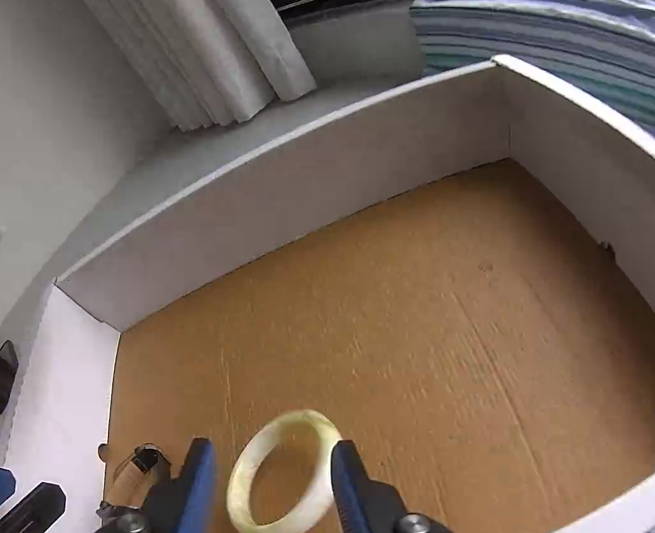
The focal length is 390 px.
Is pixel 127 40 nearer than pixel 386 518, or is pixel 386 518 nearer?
pixel 386 518

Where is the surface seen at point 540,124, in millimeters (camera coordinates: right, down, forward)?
(168, -117, 259)

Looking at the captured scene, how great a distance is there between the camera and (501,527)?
14.7 centimetres

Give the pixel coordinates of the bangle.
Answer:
[275, 531]

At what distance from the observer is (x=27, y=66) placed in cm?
52.6

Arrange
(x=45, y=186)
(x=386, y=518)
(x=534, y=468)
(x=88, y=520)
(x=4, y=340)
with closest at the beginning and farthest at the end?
(x=386, y=518) < (x=534, y=468) < (x=88, y=520) < (x=4, y=340) < (x=45, y=186)

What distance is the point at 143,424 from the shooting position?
0.884 feet

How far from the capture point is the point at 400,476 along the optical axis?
7.23 inches

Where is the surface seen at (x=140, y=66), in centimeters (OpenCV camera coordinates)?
(-33.5, -40.8, 62.4)

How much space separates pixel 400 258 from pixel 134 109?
28.37 inches

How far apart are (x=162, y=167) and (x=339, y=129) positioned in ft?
1.610

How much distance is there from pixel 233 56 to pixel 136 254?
419 mm

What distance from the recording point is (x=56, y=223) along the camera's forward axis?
658mm

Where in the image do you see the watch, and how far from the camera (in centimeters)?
(143,465), 23.3 centimeters

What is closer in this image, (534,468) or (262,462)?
(534,468)

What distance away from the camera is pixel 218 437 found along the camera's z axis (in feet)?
0.783

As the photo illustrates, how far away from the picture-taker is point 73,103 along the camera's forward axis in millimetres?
624

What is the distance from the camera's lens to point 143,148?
0.768 metres

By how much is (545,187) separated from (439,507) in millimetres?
259
